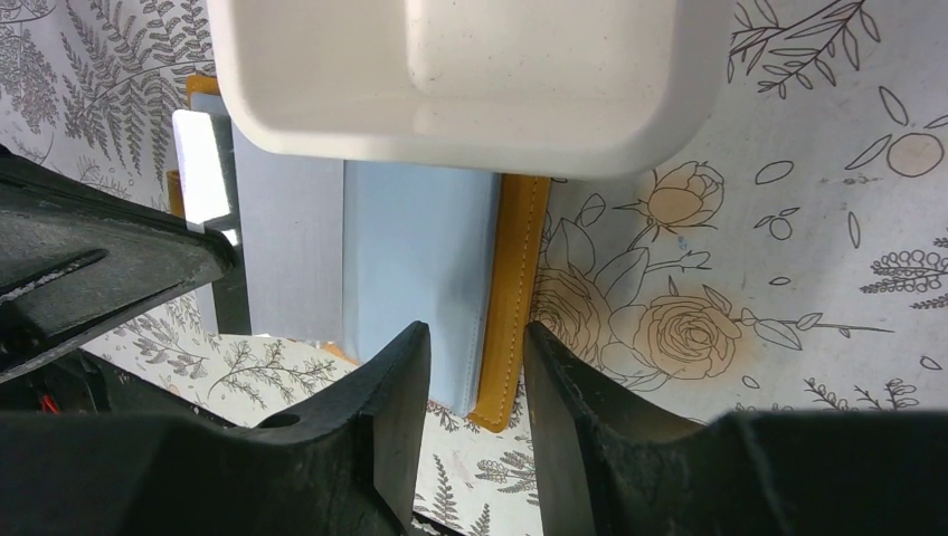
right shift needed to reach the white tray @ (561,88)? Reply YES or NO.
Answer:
YES
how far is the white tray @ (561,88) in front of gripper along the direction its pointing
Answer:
4 cm
